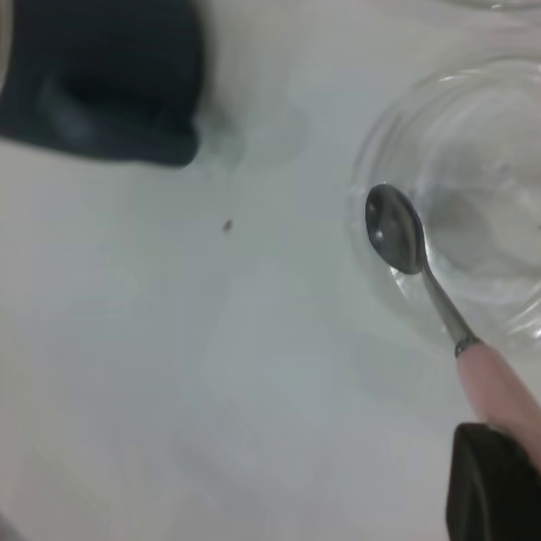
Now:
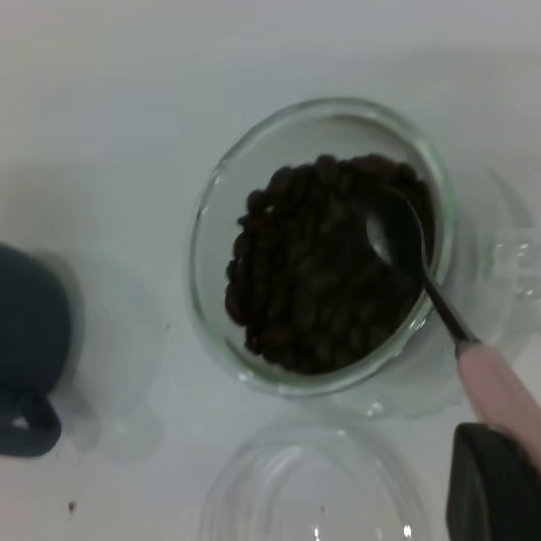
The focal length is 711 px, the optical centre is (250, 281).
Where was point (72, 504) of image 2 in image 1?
[227, 224]
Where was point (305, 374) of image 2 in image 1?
out of view
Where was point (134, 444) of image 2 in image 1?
[279, 147]
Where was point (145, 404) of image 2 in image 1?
[286, 99]
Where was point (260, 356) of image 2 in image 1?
out of view
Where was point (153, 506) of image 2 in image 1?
[305, 208]
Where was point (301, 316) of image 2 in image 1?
out of view
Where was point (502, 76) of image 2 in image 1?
out of view
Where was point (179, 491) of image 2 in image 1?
[330, 185]
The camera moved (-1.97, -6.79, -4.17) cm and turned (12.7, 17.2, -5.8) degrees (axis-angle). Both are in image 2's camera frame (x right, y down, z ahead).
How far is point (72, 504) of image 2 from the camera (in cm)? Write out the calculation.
In image 1: (227, 224)
Lens distortion: small
Without the rotation = (227, 224) rotated by (-12.7, -17.2, 5.8) degrees = (1, 371)
Shift in y = 371 - 504 = -133 px
Pixels from centre = 371 - 281 = 90 px
Depth = (focal length · move down - pixels from centre · move ahead) / shift = (711 · (-6.79) - 90 · (-4.17)) / (-133) = (-4827.69 - (-375.3)) / (-133) = -4452.39 / (-133) = 33.5 cm
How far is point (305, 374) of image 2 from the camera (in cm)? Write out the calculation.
In image 1: out of view, so can't triangulate
Depth by eye ≈ 21.5 cm
